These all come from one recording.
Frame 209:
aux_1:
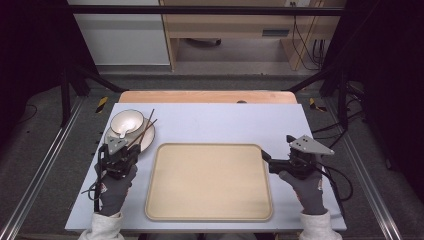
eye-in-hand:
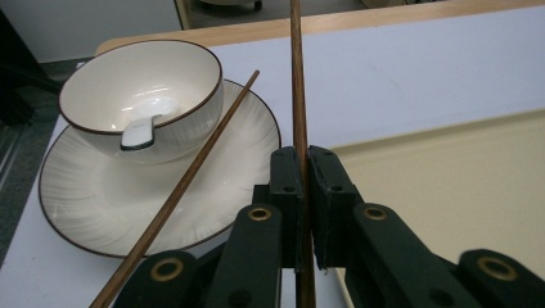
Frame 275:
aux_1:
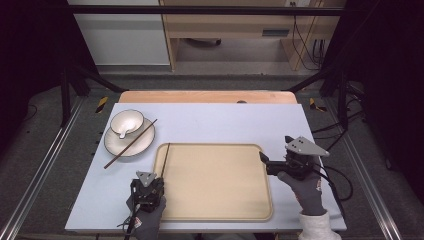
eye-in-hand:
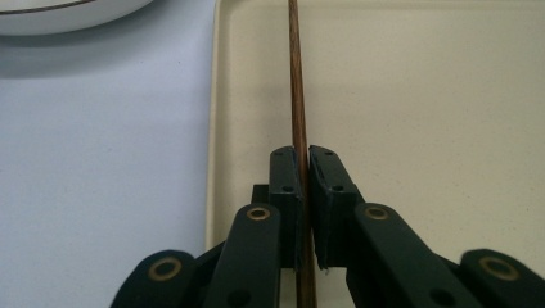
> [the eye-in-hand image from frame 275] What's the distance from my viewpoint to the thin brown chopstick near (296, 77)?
Measured from the camera, the thin brown chopstick near (296, 77) is 5.4 inches away.
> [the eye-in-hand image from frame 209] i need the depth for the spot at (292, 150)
The spot at (292, 150) sits 3.9 inches from the camera.
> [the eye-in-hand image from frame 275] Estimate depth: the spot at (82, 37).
Relative to the camera, the spot at (82, 37) sits at a depth of 6.4 inches.
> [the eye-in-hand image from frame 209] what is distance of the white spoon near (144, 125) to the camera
In camera coordinates, the white spoon near (144, 125) has a depth of 6.3 inches.
